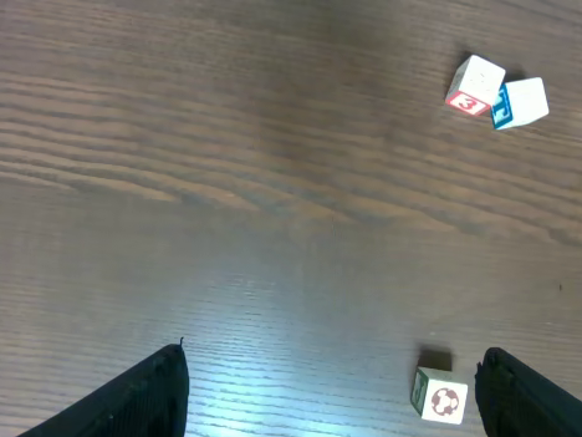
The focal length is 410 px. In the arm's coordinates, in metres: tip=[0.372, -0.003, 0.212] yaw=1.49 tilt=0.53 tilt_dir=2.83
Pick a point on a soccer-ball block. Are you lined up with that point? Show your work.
Soccer-ball block: pixel (439, 391)
Spot straight below the gripper: (295, 285)
Offset right in the image ≈ 0.102 m
Offset up in the image ≈ -0.074 m
Image right, in the arm's axes = (cos(yaw), sin(yaw)) = (cos(1.49), sin(1.49)) = (0.081, 0.997)
Image up, in the arm's axes = (-sin(yaw), cos(yaw)) = (-0.997, 0.081)
Move = offset right × image right + offset up × image up = 0.102 × (0.081, 0.997) + (-0.074) × (-0.997, 0.081) = (0.082, 0.096) m
Target = tip + move = (0.372, -0.003) + (0.082, 0.096) = (0.454, 0.093) m
Distance to move = √(0.082² + 0.096²) = 0.126 m
Lined up (within 0.02 m)? 0.126 ≥ 0.02, so no
